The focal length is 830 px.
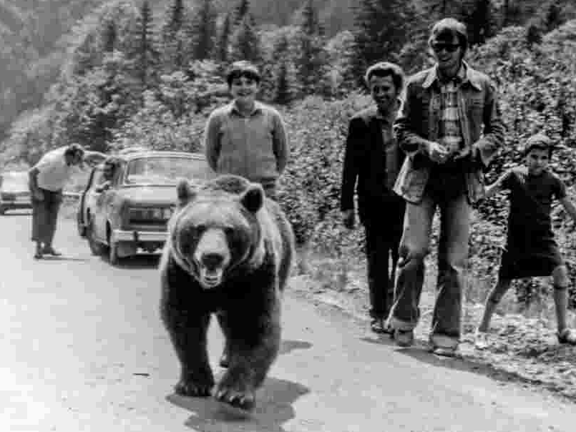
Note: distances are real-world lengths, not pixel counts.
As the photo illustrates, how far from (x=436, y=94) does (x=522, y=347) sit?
2.20m

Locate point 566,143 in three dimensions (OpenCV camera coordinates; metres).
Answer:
(3.39, -0.88, 10.07)

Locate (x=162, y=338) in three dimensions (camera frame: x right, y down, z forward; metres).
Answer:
(-1.07, 1.04, 7.07)

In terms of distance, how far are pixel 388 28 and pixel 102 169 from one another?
57040 mm

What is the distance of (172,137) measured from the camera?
25.8m

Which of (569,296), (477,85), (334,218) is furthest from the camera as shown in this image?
(334,218)

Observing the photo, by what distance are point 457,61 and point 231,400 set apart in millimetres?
3429

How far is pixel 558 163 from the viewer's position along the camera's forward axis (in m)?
9.68

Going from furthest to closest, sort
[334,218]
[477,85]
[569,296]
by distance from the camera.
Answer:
[334,218] > [569,296] > [477,85]

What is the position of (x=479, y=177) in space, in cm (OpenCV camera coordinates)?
(157, -32, 677)

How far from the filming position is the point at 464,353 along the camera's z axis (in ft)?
22.2

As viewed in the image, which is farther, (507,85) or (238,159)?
(507,85)

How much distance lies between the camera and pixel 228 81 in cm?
703

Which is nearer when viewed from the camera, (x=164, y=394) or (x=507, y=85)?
(x=164, y=394)

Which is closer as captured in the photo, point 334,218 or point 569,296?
point 569,296

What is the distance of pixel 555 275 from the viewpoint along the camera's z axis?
689cm

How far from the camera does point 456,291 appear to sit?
6.62 m

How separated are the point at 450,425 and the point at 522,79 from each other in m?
7.05

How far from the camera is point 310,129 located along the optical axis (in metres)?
16.3

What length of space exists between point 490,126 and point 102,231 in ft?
30.1

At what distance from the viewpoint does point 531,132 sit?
393 inches

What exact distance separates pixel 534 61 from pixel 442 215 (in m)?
5.40

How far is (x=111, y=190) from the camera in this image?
14.2 m
